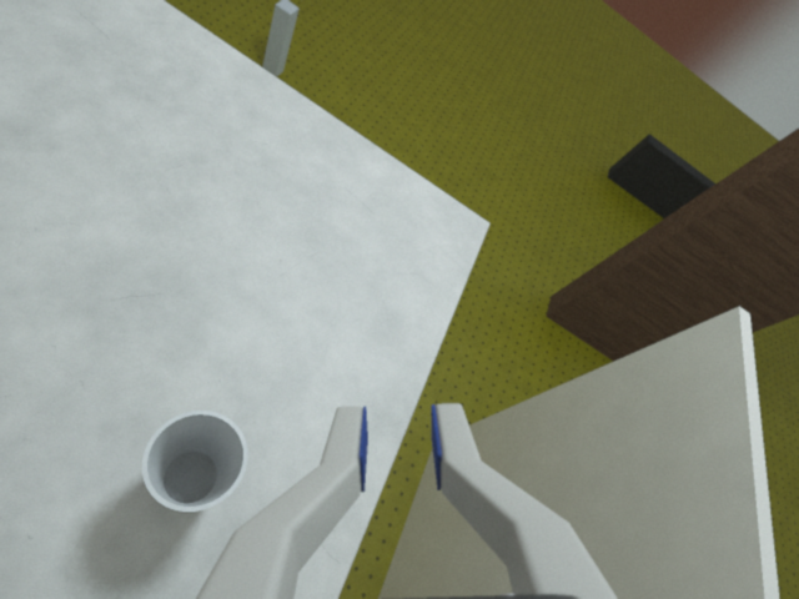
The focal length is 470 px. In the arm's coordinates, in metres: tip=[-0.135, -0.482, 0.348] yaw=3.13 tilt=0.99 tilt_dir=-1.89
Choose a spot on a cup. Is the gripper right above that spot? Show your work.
Cup: pixel (195, 461)
Spot straight below the gripper: (247, 510)
Gap right in the picture ≈ -0.048 m
Gap up in the picture ≈ 0.037 m
Picture right, in the arm's axes = (cos(yaw), sin(yaw)) = (cos(3.13), sin(3.13)) = (-1.000, 0.012)
Picture up, in the arm's axes = (-sin(yaw), cos(yaw)) = (-0.012, -1.000)
Move = gap right * picture right + gap up * picture up = -0.048 * (-1.000, 0.012) + 0.037 * (-0.012, -1.000) = (0.048, -0.038) m
Goal = tip + move = (-0.135, -0.482) + (0.048, -0.038) = (-0.087, -0.520) m
Distance to move = sqrt(0.048^2 + (-0.038)^2) = 0.061 m
Lined up (within 0.02 m)? 0.061 >= 0.02, so no
